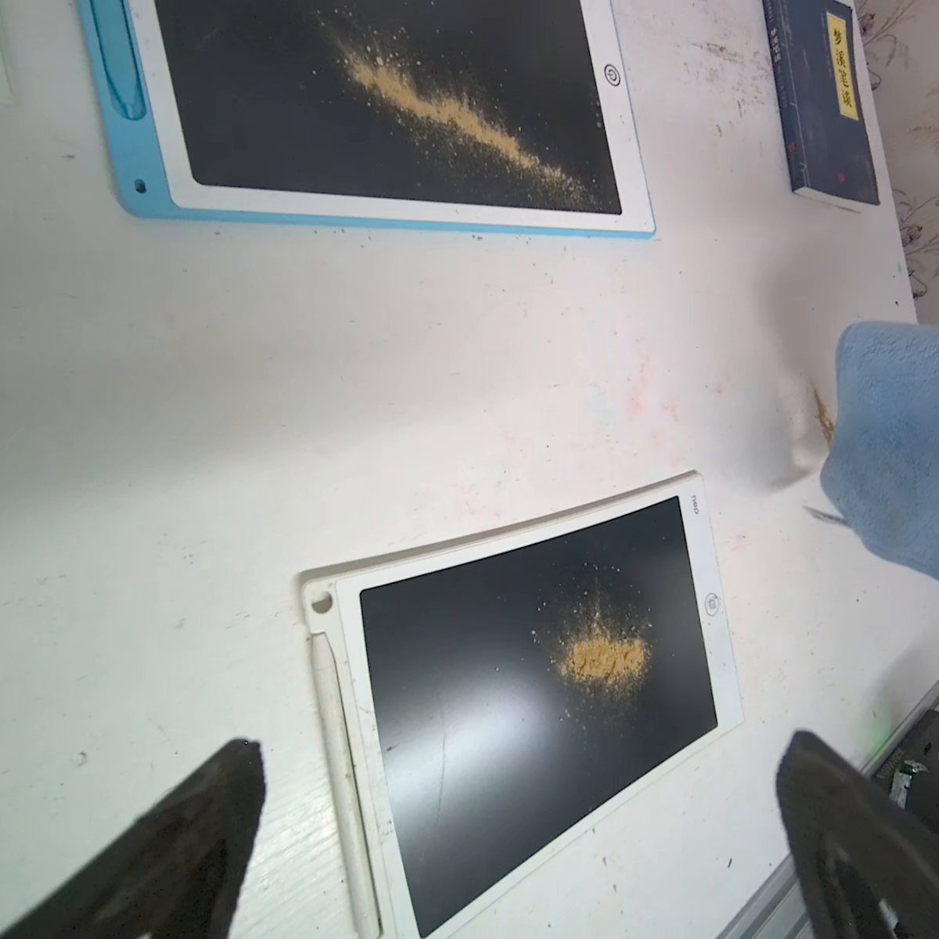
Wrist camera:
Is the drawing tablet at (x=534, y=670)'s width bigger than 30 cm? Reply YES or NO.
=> NO.
